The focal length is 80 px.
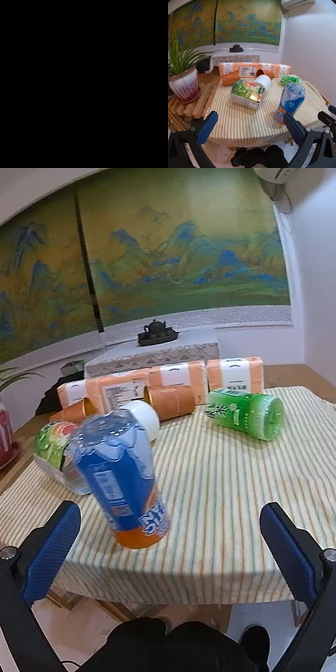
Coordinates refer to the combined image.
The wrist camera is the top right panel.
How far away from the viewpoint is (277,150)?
1.051 feet

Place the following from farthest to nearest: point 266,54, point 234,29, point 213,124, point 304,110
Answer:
point 266,54 > point 234,29 > point 304,110 > point 213,124

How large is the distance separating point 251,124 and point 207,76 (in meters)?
1.244

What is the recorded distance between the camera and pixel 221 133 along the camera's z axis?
18.1cm

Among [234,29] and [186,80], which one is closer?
[186,80]

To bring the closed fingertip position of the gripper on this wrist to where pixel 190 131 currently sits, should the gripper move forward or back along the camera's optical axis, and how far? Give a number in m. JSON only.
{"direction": "back", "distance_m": 0.076}

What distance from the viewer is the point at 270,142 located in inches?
8.67

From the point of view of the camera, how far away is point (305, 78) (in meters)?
1.071

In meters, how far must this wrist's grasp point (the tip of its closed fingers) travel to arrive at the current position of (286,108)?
0.115

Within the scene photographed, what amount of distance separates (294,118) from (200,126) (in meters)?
0.113

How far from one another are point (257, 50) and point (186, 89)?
173.3 centimetres

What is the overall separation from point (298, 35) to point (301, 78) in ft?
2.734

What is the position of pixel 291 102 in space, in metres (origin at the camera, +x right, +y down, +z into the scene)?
(0.097, 0.045, 0.174)

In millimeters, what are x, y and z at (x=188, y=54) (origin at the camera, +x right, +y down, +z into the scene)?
(-290, -139, 259)

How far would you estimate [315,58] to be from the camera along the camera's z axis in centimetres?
81.6

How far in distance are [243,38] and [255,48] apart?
1.123ft

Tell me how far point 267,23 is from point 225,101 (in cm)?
188.1

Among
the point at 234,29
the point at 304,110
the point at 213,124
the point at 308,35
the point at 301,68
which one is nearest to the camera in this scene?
the point at 213,124

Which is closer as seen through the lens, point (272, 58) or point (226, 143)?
point (226, 143)

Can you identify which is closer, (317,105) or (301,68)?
(317,105)

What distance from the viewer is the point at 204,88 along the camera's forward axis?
404 millimetres

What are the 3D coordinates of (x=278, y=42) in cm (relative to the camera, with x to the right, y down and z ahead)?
(63.4, -101.0, 166.9)

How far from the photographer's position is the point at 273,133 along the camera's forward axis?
19.4 centimetres

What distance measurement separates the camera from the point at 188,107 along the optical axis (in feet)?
0.852

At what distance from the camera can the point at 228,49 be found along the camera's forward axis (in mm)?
1615

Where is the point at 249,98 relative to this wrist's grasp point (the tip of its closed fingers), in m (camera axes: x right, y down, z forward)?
(-0.006, 0.001, 0.106)

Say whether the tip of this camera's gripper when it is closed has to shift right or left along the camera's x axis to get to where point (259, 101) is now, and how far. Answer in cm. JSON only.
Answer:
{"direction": "right", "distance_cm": 2.3}
